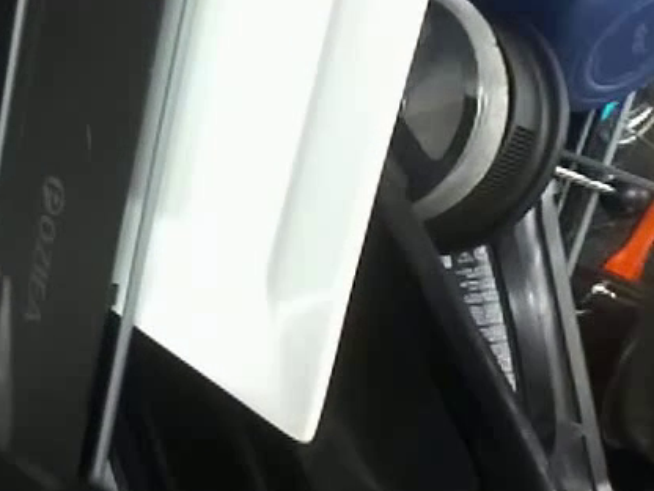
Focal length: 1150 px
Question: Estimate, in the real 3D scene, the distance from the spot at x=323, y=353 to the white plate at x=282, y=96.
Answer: About 0.081 m

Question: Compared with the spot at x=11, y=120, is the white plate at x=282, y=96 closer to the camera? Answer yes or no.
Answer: Yes

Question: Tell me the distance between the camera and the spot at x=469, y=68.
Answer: About 0.428 m

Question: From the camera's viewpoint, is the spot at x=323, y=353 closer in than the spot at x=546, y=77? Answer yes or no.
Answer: Yes

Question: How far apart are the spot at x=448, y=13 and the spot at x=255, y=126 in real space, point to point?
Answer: About 0.099 m

